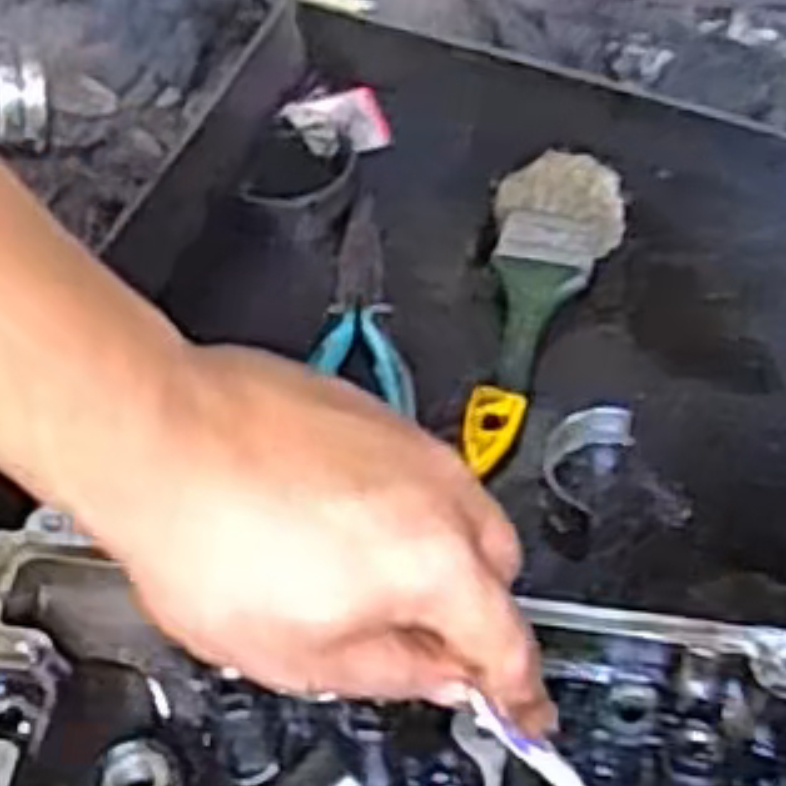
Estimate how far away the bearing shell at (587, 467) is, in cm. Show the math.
Endpoints: (622, 406), (569, 509)
Physical size ~ 5.2 cm
Size in pixels = sqrt((622 - 569)**2 + (509 - 406)**2) = 116 px
Focal length ~ 1490 px
Depth = focal length * physical size / size in pixels = 1490 * 5.2 / 116 = 66.8 cm
